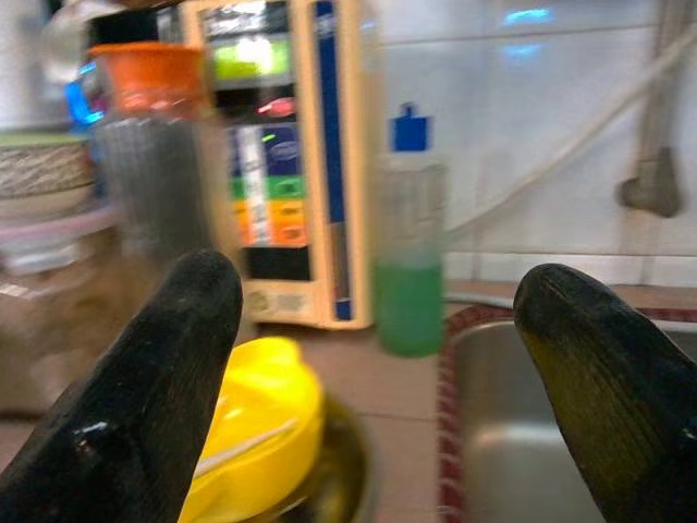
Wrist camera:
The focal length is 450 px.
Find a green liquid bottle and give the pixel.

(410,255)

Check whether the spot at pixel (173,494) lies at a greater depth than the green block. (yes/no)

Not in view

